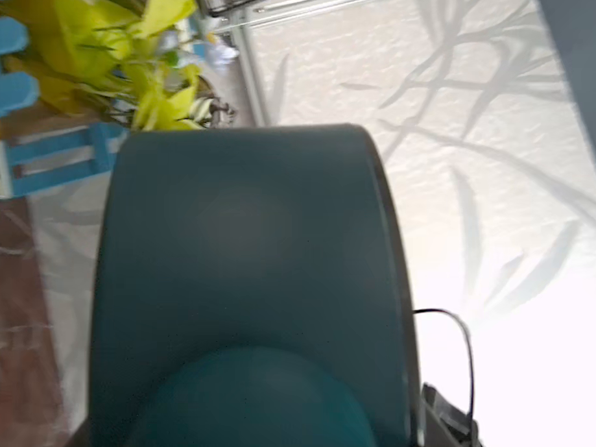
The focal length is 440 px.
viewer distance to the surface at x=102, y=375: 7.1 cm
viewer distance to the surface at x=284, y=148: 8.6 cm
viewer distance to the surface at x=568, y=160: 82.3 cm
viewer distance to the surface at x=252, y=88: 71.7 cm
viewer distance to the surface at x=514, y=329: 79.8 cm
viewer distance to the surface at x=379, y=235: 7.8 cm
